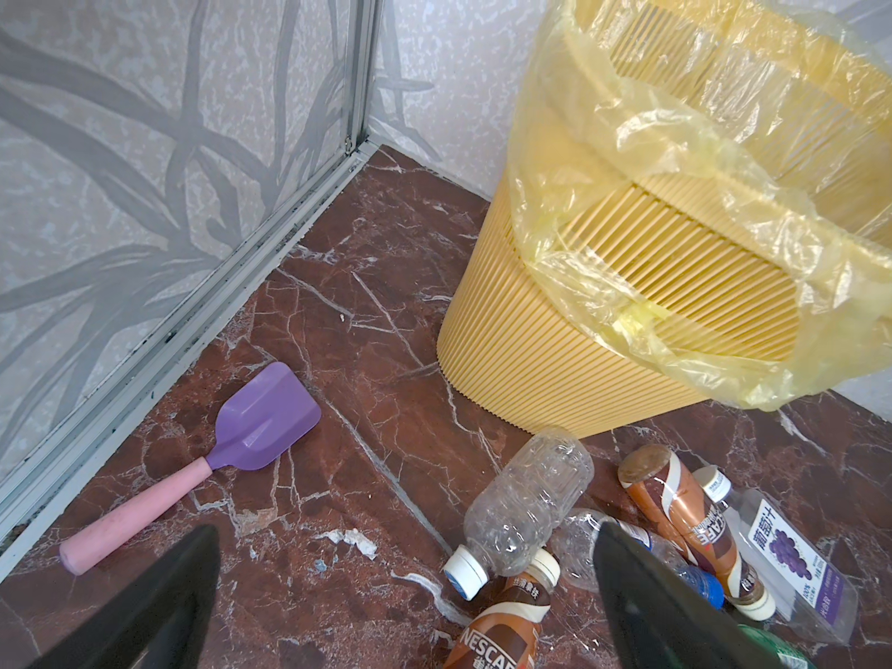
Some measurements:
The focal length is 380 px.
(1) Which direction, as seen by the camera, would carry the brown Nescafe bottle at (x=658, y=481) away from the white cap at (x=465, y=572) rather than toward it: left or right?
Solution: right
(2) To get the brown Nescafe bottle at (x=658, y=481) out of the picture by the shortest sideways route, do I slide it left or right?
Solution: right
